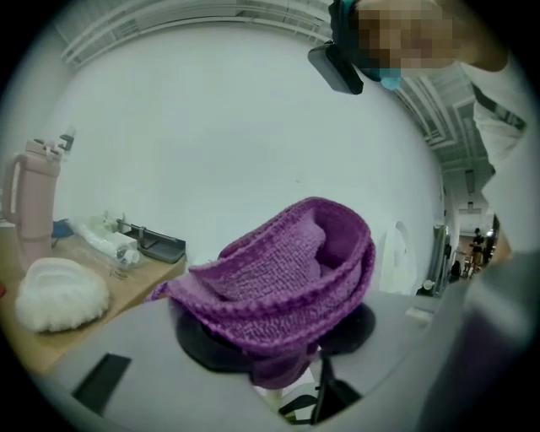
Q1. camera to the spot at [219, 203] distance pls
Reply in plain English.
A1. Along the camera's viewing axis, the spot at [219, 203] is 48.3 cm out.

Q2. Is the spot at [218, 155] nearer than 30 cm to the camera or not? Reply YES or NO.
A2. NO

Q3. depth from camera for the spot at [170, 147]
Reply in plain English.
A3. The estimated depth of the spot at [170, 147] from the camera is 44.1 cm.

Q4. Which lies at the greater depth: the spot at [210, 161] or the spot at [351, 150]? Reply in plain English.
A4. Looking at the spot at [210, 161] and the spot at [351, 150], the one further back is the spot at [351, 150].

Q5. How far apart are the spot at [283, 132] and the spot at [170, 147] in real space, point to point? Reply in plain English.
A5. The segment joining the spot at [283, 132] and the spot at [170, 147] has a length of 52.7 cm.

